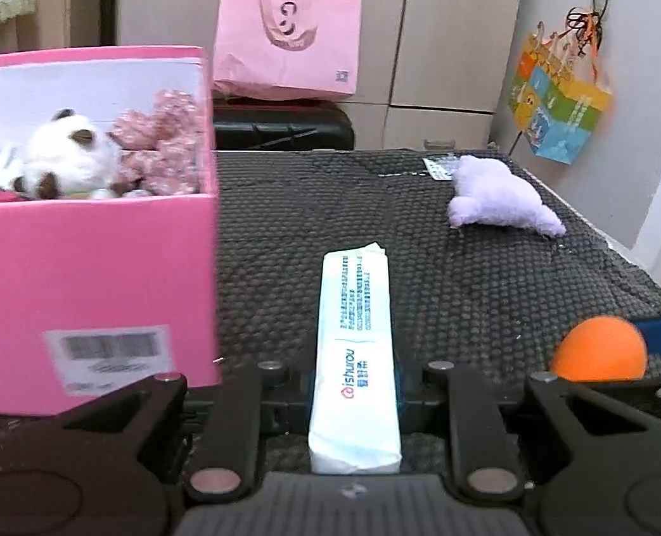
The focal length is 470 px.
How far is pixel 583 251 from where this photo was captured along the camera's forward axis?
0.374m

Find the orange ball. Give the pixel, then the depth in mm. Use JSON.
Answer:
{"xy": [602, 348], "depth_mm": 164}

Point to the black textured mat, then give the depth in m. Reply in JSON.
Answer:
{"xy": [472, 274], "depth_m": 0.327}

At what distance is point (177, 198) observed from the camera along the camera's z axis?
0.140 metres

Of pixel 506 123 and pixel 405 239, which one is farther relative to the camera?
pixel 506 123

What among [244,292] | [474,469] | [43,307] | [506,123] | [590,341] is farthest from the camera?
[506,123]

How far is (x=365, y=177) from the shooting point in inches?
17.41

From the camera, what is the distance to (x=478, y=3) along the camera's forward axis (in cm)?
106.4

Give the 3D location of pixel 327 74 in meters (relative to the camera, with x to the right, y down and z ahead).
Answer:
(-0.009, -0.411, 0.952)

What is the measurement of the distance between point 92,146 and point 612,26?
1001mm

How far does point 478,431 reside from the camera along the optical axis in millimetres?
76

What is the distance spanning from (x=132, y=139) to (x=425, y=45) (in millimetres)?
1003

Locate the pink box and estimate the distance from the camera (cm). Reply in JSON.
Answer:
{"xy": [28, 286], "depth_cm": 14.1}

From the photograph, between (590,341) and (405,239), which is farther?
(405,239)

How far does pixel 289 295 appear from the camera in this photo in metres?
0.286

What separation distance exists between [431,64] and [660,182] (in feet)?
2.215

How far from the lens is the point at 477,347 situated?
0.264m

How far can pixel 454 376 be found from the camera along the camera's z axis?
0.337ft

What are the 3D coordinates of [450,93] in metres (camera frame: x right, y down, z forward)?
(0.327, -0.476, 1.206)

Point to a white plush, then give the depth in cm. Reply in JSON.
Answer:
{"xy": [70, 160], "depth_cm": 28.3}

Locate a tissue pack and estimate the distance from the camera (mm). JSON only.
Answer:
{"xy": [356, 350], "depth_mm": 119}

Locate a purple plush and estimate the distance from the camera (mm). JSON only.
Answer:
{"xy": [504, 201], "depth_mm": 360}

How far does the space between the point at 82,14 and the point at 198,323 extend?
124.0 cm
